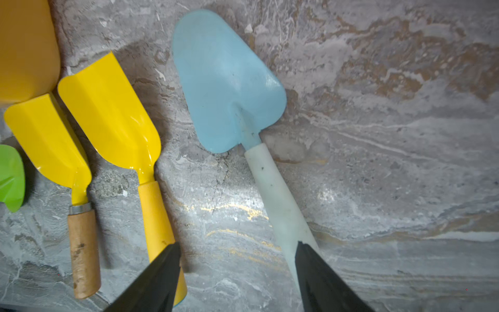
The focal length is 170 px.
Input: Wiping the photo from its left edge toward its right edge, which gets reached sooner, the white handle at pixel (x=286, y=219) or the wooden handle at pixel (x=82, y=226)?
Output: The wooden handle.
Input: Suppose the white handle at pixel (x=286, y=219) is rotated so it points at the yellow shovel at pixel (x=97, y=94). Does it then point left or right in the camera's view?
Output: Left.
Input: If a photographer sorted just the white handle at pixel (x=286, y=219) and the wooden handle at pixel (x=82, y=226) into near and far layers, would the white handle at pixel (x=286, y=219) go in the foreground or the background?
Output: The foreground.
Input: In a camera frame with z pointing forward, is the z-offset from the white handle at pixel (x=286, y=219) to the wooden handle at pixel (x=82, y=226) negative or positive?
Output: Positive.
